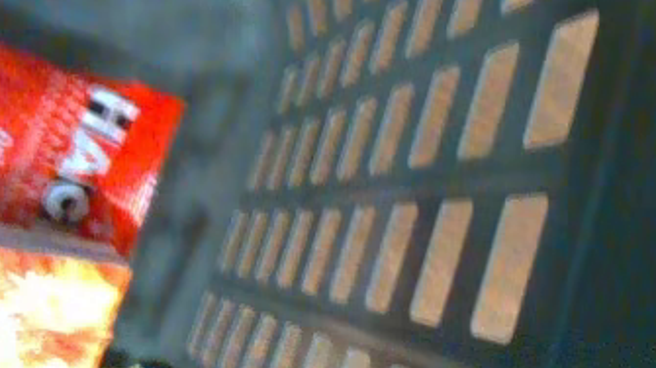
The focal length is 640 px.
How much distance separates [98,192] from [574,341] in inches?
9.48

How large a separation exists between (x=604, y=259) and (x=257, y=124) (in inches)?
9.24

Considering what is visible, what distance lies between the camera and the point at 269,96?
308 millimetres

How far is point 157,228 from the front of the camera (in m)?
0.30

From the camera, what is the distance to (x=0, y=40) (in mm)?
285

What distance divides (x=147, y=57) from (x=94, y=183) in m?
0.06

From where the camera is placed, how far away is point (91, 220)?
0.29 meters

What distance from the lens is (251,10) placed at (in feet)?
1.02

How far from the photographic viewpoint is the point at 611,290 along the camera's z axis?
8.3 cm

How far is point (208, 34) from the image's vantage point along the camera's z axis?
311mm

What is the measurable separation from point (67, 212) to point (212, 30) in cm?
10.2

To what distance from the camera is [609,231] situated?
0.285 feet

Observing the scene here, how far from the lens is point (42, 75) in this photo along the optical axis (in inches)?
11.28

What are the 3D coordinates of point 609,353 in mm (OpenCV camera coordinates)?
(38, 23, 79)

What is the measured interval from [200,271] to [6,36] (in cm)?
12.1

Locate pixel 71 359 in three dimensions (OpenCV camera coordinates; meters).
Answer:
(-0.091, 0.064, 0.244)

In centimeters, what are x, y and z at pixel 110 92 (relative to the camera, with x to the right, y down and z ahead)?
(-9.0, -3.8, 29.4)
